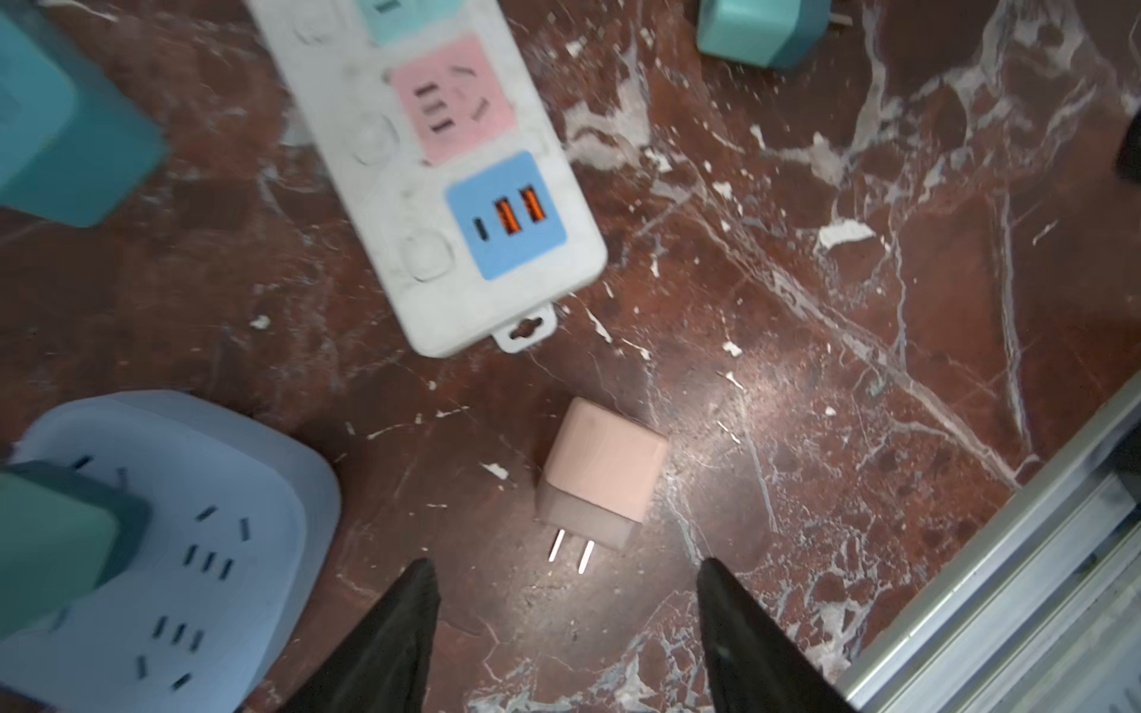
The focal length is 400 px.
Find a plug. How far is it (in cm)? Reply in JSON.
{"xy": [608, 454], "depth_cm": 15.4}
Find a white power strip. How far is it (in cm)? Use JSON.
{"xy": [406, 75], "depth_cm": 14.0}
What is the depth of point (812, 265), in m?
0.187
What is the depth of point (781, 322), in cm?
18.6
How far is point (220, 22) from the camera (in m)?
0.162
